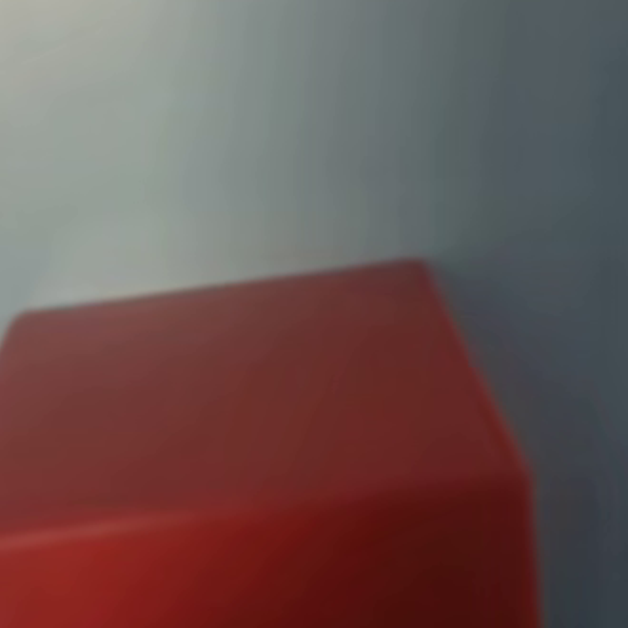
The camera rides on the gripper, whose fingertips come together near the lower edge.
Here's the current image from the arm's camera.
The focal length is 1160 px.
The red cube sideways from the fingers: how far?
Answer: 4 millimetres to the left
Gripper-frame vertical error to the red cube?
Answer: 27 millimetres up
